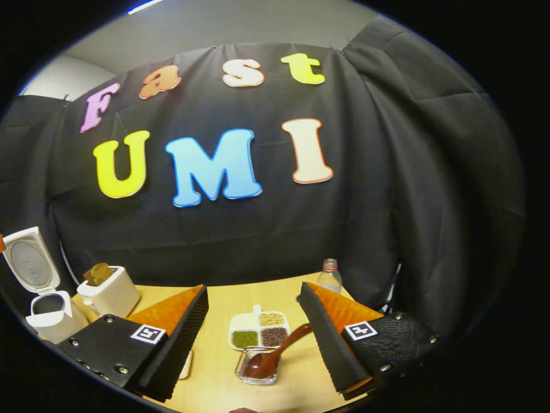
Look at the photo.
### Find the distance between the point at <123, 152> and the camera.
54.5 cm.

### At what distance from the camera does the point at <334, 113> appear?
69.3 cm.

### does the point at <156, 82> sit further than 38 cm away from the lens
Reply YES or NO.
YES.

